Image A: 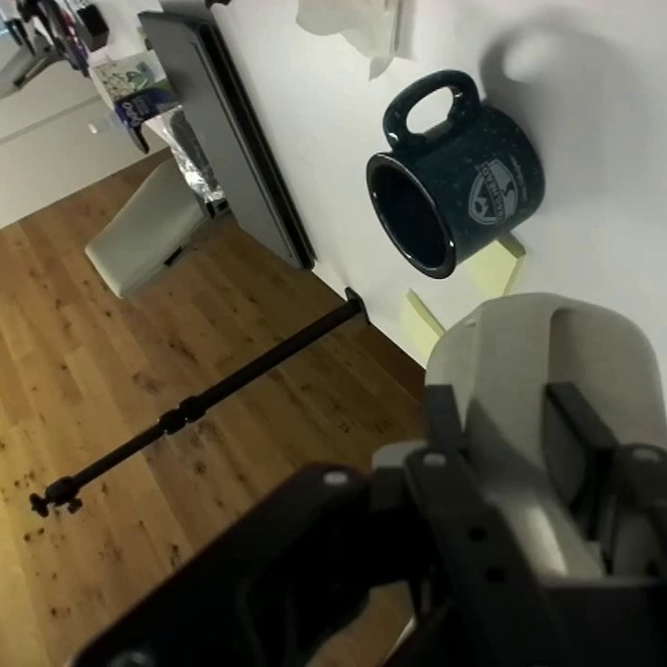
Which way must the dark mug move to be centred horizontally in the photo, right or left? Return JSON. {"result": "left"}
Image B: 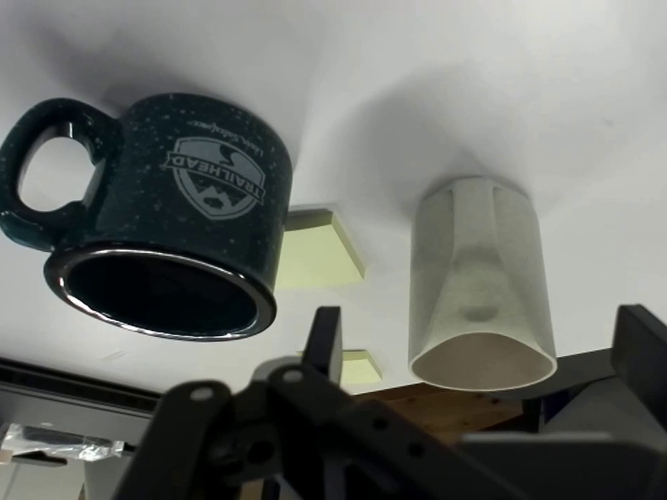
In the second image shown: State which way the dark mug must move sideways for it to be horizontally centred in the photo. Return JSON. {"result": "right"}
